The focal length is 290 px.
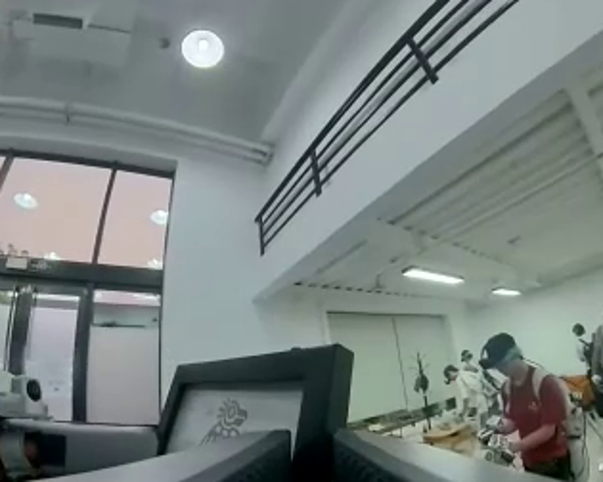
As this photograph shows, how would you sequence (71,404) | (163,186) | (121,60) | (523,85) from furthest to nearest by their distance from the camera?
(163,186)
(121,60)
(71,404)
(523,85)

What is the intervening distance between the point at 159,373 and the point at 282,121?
12.947 feet

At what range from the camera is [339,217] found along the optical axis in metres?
2.42

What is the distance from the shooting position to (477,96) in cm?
144.1

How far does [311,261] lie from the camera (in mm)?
2941

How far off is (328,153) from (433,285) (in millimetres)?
3416

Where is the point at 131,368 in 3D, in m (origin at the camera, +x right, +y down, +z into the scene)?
(-2.101, 1.493, 3.012)

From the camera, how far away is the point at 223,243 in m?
4.09

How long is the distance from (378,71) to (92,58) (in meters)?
3.66

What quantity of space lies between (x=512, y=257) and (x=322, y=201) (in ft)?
11.25

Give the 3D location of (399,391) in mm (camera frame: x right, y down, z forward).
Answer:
(1818, 2742, 4700)

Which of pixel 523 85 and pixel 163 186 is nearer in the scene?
pixel 523 85

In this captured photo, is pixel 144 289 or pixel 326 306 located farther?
pixel 326 306

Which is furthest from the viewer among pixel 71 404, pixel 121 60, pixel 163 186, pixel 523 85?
pixel 163 186

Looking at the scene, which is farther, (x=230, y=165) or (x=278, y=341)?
(x=230, y=165)

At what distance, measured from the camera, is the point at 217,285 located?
379.0 centimetres

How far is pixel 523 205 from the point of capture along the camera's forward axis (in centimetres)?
266.2

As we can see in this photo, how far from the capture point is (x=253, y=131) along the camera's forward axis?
4.77 metres

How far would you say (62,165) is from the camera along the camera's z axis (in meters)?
3.64

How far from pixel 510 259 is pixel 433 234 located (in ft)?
6.75

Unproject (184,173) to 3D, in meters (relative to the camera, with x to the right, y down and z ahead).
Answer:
(-1.760, -1.058, 4.244)

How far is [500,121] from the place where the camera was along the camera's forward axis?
141.2 cm

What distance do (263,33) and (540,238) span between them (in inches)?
185.85
